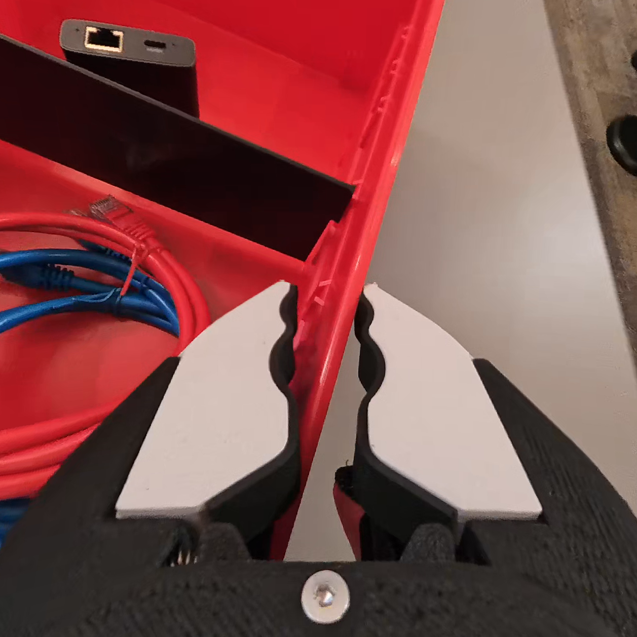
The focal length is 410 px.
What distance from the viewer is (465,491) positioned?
0.066m

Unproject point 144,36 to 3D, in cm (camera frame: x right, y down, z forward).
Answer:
(-7.9, -12.7, 18.5)

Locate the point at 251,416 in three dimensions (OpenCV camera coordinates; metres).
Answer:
(-0.013, 0.019, 0.080)

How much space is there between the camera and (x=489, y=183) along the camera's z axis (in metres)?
0.282

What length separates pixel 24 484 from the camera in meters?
0.121

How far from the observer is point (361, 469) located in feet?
0.245

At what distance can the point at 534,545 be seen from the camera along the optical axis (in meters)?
0.059

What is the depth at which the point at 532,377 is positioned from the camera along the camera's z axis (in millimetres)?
247

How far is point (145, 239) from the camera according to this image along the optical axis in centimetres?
18.0

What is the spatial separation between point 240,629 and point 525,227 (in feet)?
0.960

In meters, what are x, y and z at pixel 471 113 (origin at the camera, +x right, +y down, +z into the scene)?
(0.112, -0.151, 0.296)

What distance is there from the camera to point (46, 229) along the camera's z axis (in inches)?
6.68

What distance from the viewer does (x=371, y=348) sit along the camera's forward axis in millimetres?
99

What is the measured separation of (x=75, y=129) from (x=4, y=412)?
122mm

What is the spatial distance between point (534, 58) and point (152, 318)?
360mm
